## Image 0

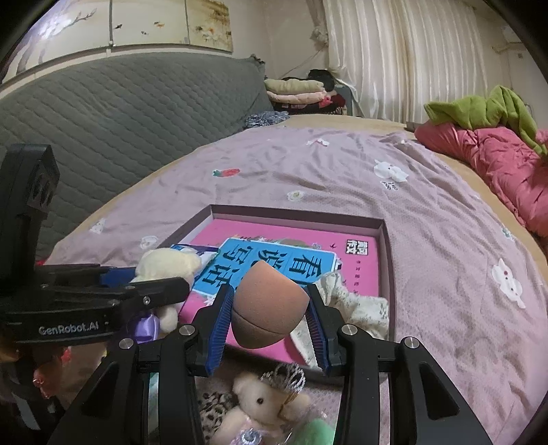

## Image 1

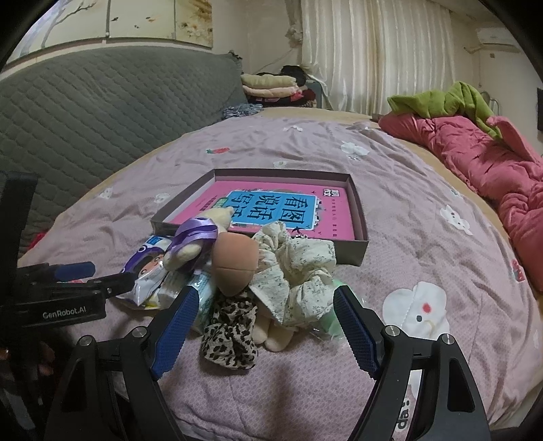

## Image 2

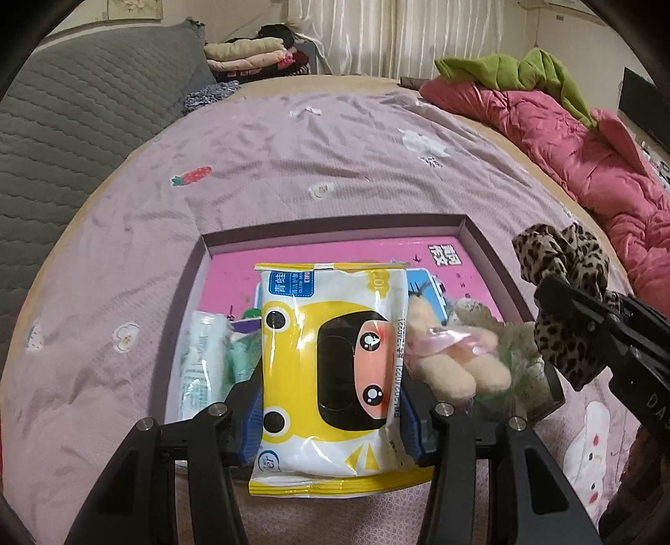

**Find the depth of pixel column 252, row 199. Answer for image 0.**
42.2 centimeters

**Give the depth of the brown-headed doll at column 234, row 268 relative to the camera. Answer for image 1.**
15.7 centimeters

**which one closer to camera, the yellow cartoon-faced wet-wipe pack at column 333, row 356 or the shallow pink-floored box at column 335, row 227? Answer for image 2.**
the yellow cartoon-faced wet-wipe pack

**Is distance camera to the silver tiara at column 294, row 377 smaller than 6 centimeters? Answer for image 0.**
no

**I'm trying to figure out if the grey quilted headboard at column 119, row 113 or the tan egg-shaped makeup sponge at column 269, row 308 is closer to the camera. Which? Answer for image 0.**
the tan egg-shaped makeup sponge

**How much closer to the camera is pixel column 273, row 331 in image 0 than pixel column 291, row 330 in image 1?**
7.9 centimeters

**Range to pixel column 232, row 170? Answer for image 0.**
55.0 centimeters

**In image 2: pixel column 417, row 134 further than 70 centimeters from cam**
no

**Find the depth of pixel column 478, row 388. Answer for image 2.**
9.9 centimeters

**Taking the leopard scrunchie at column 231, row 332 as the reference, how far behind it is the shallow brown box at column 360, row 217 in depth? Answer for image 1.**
13.0 centimeters

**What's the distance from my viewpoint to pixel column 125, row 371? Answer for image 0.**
4.6 centimeters

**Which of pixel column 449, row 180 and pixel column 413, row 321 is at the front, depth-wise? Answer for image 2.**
pixel column 413, row 321

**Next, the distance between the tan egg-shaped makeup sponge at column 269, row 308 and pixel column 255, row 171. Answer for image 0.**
47.0 centimeters

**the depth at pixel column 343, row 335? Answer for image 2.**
10.8 centimeters

